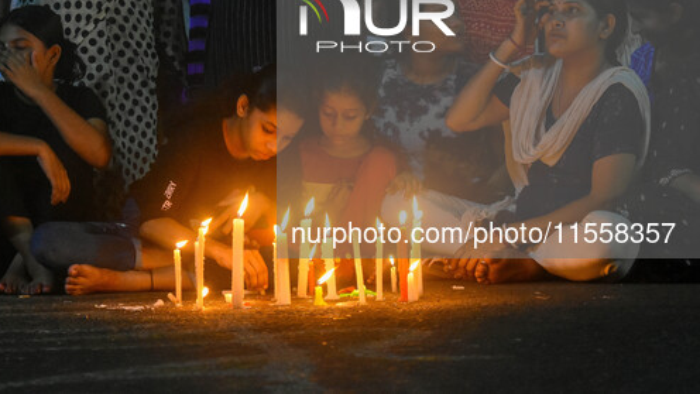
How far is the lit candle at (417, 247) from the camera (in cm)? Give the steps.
Edges: (416, 196), (416, 297)
True size ≈ 33.8 cm
Apparent size = 297 − 196 = 101 px
Focal length ≈ 1120 px
Depth = focal length × true size / apparent size = 1120 × 33.8 / 101 = 374.8 cm
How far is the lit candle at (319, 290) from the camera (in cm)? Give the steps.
Edges: (331, 267), (320, 306)
True size ≈ 12.8 cm
Apparent size = √((331 − 320)² + (306 − 267)²) = 41 px
Depth = focal length × true size / apparent size = 1120 × 12.8 / 41 = 349.7 cm
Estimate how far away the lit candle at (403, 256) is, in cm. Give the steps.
Edges: (402, 211), (402, 302)
True size ≈ 30.1 cm
Apparent size = 302 − 211 = 91 px
Depth = focal length × true size / apparent size = 1120 × 30.1 / 91 = 370.5 cm
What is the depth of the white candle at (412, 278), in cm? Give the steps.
Edges: (415, 260), (412, 301)
True size ≈ 13.7 cm
Apparent size = √((415 − 412)² + (301 − 260)²) = 41 px
Depth = focal length × true size / apparent size = 1120 × 13.7 / 41 = 374.2 cm
